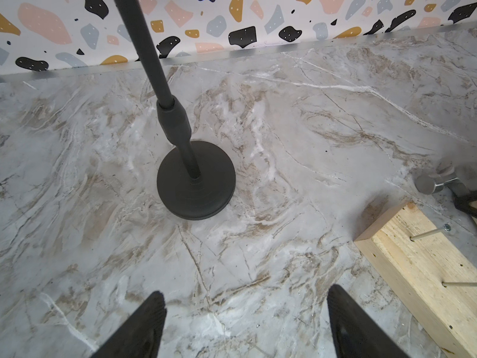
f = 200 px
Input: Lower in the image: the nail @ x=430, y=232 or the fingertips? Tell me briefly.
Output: In the image, the fingertips appear lower than the nail @ x=430, y=232.
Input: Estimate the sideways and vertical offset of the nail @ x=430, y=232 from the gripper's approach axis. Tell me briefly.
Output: Move 22.9 centimetres right and 6.6 centimetres down.
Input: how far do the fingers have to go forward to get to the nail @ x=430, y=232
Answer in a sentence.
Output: Projected onto the approach axis, the distance from the fingertips to the nail @ x=430, y=232 comes to 12.8 centimetres.
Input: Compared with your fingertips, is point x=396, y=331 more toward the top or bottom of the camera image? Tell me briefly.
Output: Point x=396, y=331 is closer to the bottom edge than the fingertips.
